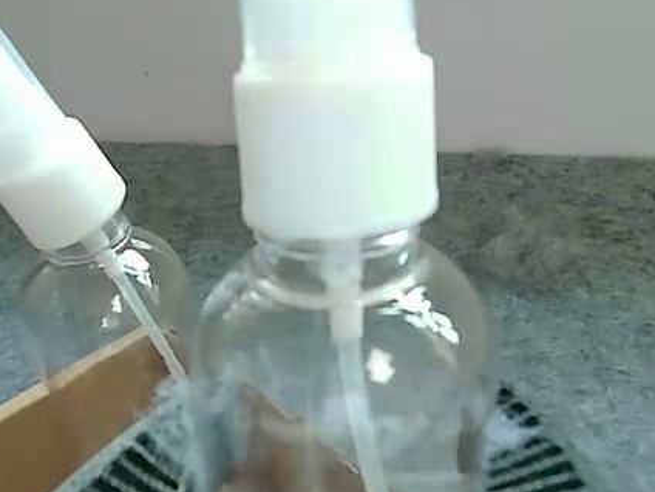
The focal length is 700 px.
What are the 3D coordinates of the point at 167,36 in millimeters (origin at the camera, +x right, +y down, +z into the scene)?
(-81, -106, 355)

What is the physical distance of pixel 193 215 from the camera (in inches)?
13.56

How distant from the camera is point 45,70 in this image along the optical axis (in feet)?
1.237

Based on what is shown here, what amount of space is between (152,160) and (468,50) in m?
0.178

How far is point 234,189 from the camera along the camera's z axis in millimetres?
362

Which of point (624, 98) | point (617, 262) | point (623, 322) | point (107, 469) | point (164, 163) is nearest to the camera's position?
point (107, 469)

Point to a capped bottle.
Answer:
(334, 365)

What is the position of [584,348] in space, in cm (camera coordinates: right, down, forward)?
(9.2, 3.7, 25.8)

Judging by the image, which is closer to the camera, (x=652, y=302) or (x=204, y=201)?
(x=652, y=302)

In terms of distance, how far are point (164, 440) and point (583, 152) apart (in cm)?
30.1

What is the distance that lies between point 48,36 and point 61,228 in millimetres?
268

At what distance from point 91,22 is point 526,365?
26.7 centimetres

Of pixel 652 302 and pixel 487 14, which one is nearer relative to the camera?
pixel 652 302

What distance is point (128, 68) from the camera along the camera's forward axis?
369 mm

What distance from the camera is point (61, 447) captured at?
203 millimetres

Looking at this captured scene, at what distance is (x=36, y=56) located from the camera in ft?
1.225

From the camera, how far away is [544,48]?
0.329 meters

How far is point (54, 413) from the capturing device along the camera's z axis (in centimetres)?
19.6
